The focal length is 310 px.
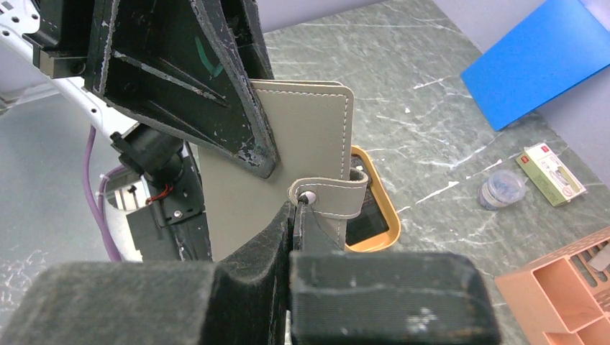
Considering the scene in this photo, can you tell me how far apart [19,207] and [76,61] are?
555mm

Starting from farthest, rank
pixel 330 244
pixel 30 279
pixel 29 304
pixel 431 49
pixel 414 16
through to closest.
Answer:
pixel 414 16 > pixel 431 49 > pixel 30 279 > pixel 330 244 > pixel 29 304

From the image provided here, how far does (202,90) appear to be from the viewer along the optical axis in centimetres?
13.2

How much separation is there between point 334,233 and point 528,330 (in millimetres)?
498

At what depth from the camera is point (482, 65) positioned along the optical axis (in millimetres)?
665

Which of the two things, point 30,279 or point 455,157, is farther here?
point 455,157

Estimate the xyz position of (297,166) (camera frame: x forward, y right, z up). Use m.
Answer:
(0.144, -0.006, 0.002)

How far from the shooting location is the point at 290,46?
71.5 centimetres

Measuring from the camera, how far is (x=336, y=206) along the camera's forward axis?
0.475ft

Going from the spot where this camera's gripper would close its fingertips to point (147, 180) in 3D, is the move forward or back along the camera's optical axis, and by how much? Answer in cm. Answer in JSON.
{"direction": "forward", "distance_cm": 37.1}

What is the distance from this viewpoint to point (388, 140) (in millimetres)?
619

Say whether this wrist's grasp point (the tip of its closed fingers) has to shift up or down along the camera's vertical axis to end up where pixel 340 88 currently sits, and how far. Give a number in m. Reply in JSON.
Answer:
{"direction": "up", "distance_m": 0.052}

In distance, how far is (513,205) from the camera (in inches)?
22.64

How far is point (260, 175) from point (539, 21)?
0.686m

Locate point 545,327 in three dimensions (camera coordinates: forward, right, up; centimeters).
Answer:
(43.5, 33.1, -22.0)

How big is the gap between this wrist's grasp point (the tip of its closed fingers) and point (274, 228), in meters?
0.042

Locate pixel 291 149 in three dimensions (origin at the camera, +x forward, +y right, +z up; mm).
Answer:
(141, -9, 10)

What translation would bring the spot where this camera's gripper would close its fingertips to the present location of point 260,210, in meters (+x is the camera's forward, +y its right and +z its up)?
(0.011, -0.020, -0.002)

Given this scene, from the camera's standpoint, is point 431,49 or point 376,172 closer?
point 376,172

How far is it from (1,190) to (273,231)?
65.5 cm

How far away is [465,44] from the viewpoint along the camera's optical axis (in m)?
0.760

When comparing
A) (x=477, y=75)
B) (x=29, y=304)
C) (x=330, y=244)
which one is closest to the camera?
(x=29, y=304)

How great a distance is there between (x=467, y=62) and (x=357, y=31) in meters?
0.270

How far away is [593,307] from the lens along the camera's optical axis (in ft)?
1.395

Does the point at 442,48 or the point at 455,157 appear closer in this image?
the point at 455,157

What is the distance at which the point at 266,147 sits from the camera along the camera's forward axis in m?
0.138

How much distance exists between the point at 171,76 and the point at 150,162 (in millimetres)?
344
